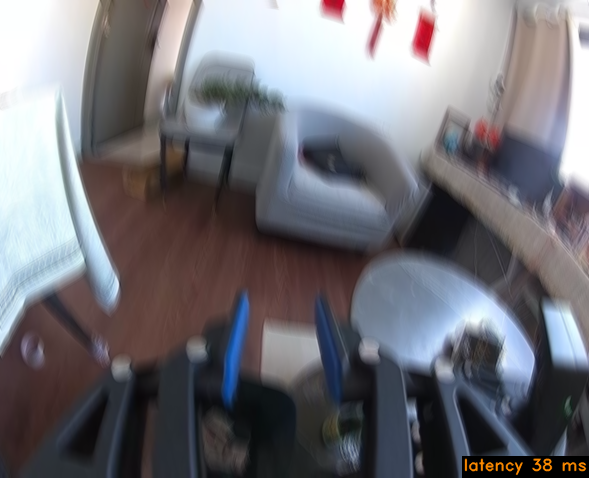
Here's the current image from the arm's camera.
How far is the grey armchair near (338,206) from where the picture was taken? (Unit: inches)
44.7 inches.
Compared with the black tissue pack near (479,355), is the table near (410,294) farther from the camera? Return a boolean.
True
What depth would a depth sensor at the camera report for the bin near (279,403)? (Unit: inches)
17.5 inches.
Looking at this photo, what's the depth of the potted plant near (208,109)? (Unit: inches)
43.7 inches.
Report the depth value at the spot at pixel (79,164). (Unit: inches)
54.5 inches.
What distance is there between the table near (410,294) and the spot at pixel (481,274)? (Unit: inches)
58.5 inches.
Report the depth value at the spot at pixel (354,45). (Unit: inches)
48.1 inches.
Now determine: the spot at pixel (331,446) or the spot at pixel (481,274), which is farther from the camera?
The spot at pixel (481,274).
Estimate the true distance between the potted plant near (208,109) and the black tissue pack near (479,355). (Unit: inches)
53.2 inches.
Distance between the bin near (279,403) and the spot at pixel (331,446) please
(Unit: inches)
8.0 inches.
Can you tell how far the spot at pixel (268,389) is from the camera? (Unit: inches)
17.5 inches.
